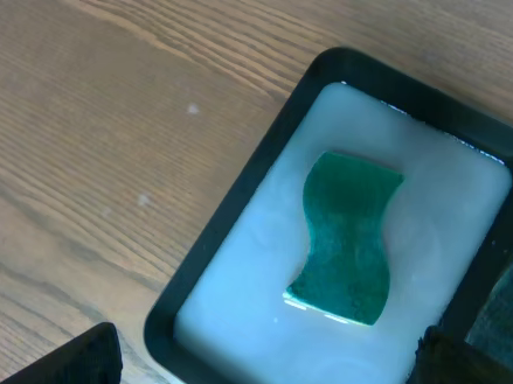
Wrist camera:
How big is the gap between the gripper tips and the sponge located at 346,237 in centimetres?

18.3 cm

